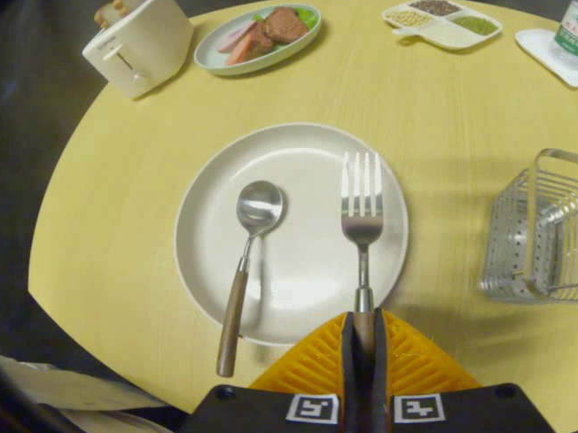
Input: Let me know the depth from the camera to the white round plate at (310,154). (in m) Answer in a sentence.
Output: The camera sees the white round plate at (310,154) at a depth of 0.283 m.
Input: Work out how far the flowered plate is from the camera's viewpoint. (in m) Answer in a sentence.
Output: I don't see the flowered plate anywhere in the frame.
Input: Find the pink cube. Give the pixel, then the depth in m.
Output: This photo doesn't show any pink cube.
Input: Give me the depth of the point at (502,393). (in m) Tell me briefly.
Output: The point at (502,393) is at a depth of 0.051 m.
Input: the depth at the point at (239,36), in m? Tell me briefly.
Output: The camera depth at the point at (239,36) is 0.382 m.
